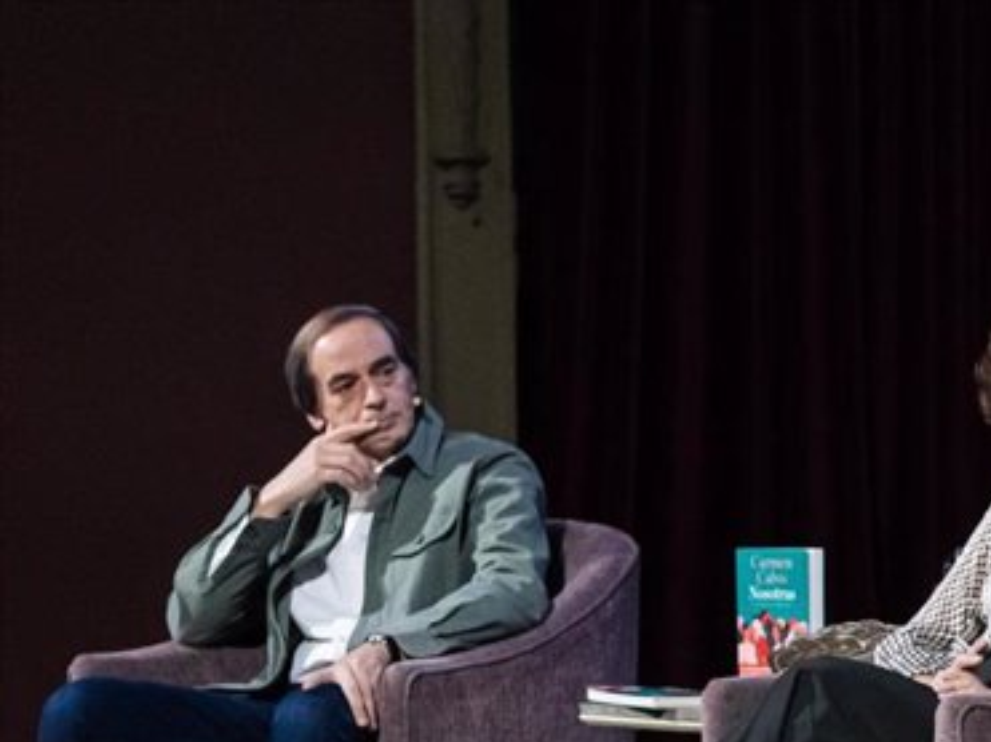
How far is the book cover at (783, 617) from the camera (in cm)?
732.7
